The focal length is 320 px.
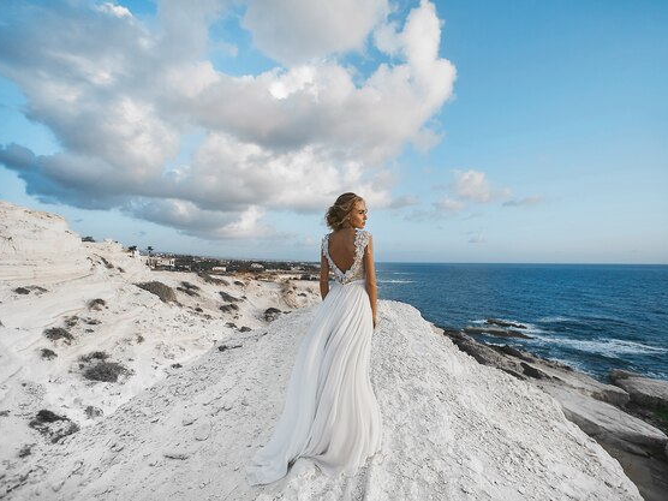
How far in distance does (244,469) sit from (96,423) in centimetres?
583

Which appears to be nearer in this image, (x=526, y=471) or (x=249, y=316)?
(x=526, y=471)

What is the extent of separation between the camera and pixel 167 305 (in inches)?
786

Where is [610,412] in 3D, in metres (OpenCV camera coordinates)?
(10.68, 6.28, 11.74)

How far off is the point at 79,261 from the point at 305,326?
1674 cm

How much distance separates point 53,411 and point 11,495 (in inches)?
137

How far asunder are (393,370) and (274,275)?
55548mm

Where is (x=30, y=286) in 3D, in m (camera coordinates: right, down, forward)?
(-15.17, 1.85, 16.36)

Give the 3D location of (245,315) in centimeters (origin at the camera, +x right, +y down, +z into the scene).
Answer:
(-799, 599, 2905)

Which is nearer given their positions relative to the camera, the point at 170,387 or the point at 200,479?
the point at 200,479

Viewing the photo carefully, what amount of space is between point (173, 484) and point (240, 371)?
14.3ft

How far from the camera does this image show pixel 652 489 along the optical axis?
799 centimetres

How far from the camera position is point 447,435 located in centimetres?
550

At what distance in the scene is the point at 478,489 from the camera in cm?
425

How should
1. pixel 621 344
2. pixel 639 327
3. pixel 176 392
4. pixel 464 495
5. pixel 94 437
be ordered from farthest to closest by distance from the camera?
pixel 639 327
pixel 621 344
pixel 176 392
pixel 94 437
pixel 464 495

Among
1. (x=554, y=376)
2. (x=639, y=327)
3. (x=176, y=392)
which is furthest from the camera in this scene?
(x=639, y=327)

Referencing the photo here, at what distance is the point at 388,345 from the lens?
10.3 meters

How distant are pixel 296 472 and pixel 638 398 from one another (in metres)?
20.1

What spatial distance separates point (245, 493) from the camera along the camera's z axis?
159 inches

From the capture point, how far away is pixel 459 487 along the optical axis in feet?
13.7

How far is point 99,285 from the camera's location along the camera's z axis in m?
19.0

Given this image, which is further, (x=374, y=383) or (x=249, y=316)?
(x=249, y=316)

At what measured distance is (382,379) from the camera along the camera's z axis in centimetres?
759
